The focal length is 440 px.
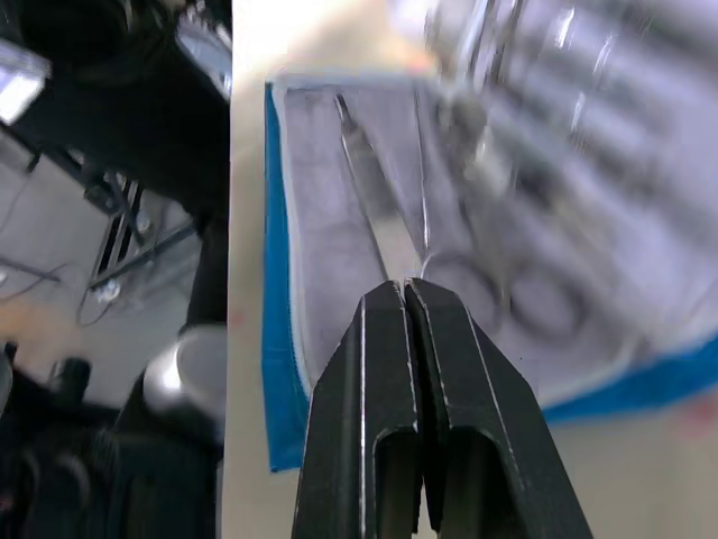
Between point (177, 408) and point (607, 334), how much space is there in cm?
28.5

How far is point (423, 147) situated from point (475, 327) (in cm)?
9.3

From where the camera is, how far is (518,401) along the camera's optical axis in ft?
0.201

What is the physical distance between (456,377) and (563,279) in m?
0.062

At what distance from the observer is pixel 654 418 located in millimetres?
92

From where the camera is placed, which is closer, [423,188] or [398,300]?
[398,300]

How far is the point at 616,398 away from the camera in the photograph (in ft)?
0.318

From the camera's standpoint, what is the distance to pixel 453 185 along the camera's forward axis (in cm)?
13.8

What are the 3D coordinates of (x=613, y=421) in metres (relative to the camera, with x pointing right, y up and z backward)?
(0.055, -0.034, -0.095)

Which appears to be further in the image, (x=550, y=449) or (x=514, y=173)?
(x=514, y=173)

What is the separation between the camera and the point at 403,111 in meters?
0.163

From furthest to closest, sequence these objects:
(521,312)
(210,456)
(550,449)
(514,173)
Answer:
(210,456) → (514,173) → (521,312) → (550,449)

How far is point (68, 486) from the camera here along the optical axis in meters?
0.242

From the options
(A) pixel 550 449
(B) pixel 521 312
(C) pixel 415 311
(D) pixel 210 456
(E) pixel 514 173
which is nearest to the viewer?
(A) pixel 550 449

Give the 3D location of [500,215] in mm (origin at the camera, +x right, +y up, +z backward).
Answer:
(41, 15, -127)

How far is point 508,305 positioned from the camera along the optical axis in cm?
11.0

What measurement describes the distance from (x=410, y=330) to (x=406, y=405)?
15mm

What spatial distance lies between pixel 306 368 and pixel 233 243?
0.100 m

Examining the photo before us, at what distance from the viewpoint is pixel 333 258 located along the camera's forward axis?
12.8 centimetres

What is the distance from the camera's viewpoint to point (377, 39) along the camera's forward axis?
267mm

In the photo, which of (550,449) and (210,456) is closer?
(550,449)

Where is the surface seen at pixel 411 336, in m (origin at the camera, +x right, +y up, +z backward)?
(0.008, -0.011, -0.070)
